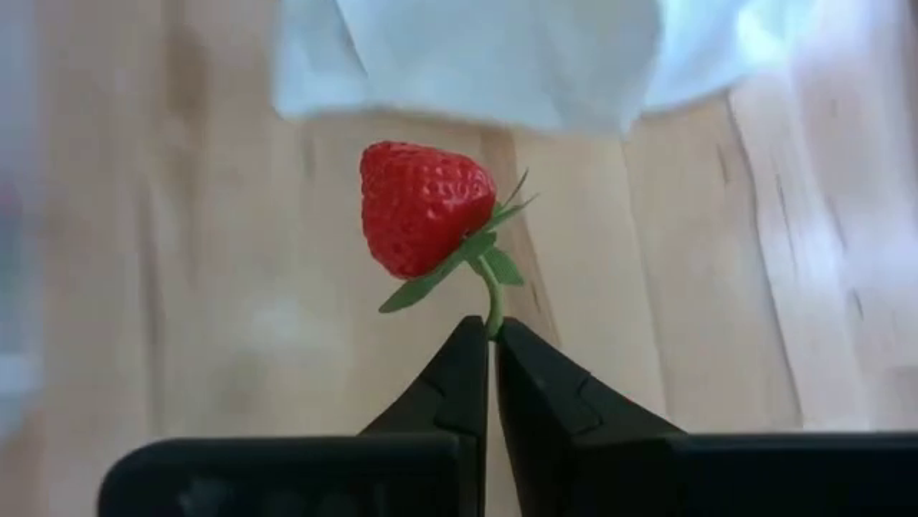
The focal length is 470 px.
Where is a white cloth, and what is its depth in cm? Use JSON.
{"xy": [550, 65], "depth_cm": 14.2}
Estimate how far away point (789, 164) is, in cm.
19.3
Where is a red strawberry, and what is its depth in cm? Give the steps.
Location: (428, 187)
Opposite edges: (428, 147), (428, 273)
Size in the image = 273 − 147 = 126 px
True size ≈ 3.1 cm
Distance = focal length × true size / size in the image = 470 × 3.1 / 126 = 11.6 cm
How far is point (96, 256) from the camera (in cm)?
14.9
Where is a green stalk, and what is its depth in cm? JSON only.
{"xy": [498, 320], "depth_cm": 10.3}
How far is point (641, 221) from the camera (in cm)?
18.0
